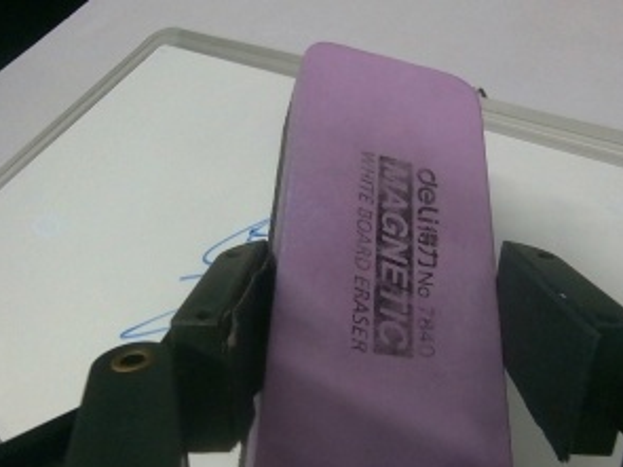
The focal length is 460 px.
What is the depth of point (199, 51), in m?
0.317
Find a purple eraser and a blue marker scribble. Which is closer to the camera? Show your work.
Purple eraser: pixel (379, 432), depth ≈ 8.0 cm
Blue marker scribble: pixel (153, 326), depth ≈ 20.5 cm
Depths: 8.0 < 20.5
Closer to the camera: purple eraser
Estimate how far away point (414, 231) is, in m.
0.096
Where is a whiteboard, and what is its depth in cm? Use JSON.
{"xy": [60, 277], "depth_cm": 23.9}
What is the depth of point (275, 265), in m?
0.091
